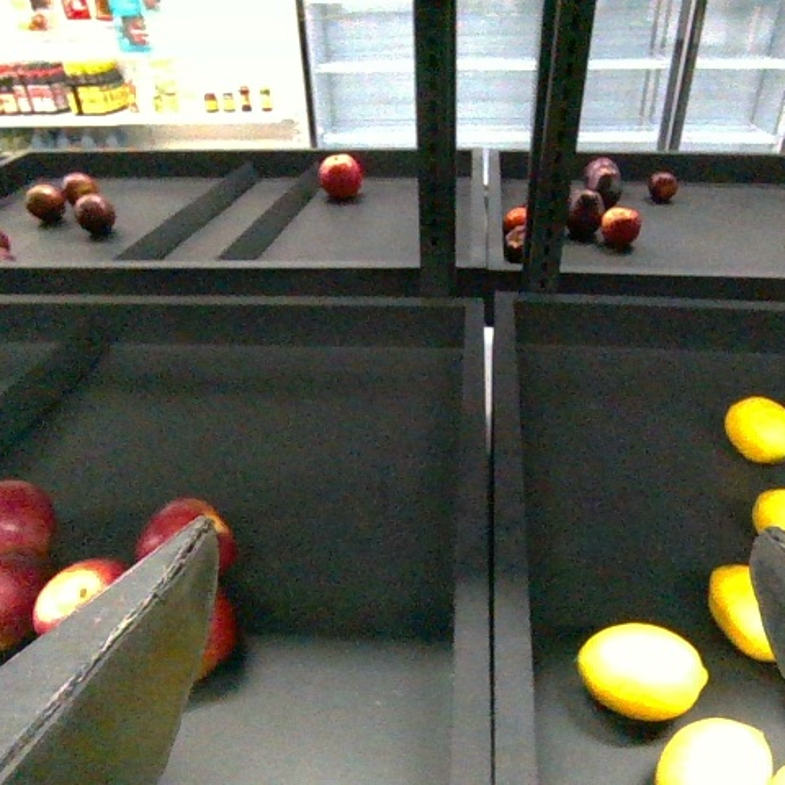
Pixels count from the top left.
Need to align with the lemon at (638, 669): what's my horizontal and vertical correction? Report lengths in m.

right 0.136 / down 0.318

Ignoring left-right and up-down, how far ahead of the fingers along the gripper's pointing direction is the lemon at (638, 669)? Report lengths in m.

0.221

